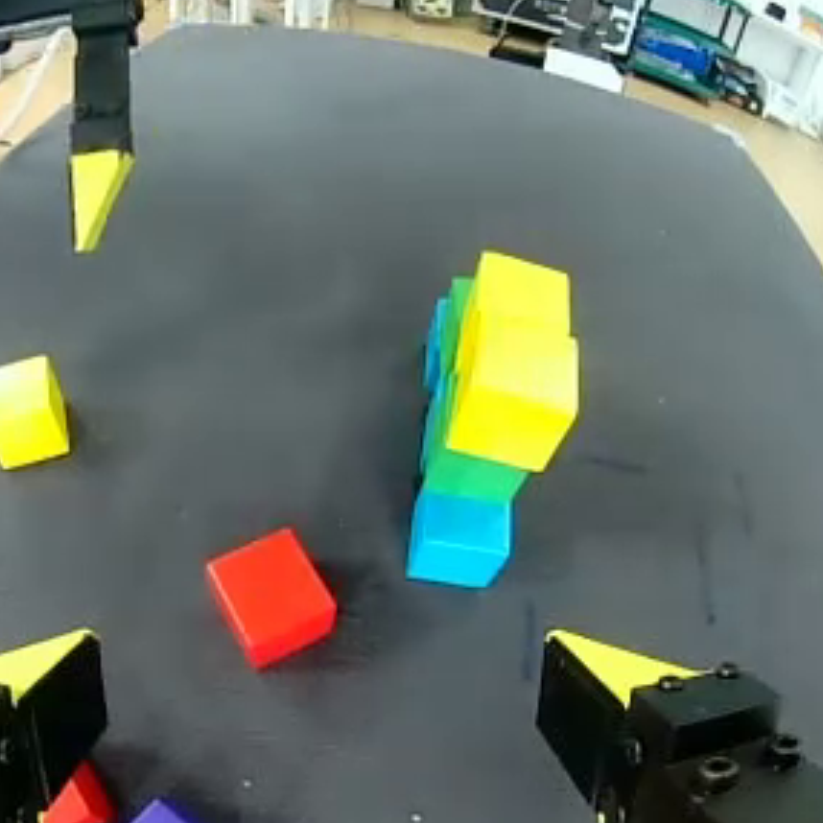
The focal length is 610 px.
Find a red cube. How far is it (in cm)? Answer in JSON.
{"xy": [277, 605], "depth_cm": 17.4}
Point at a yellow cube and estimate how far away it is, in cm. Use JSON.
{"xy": [21, 398], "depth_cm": 21.1}
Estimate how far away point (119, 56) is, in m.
0.18
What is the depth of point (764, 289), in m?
0.35
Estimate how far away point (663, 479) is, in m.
0.25
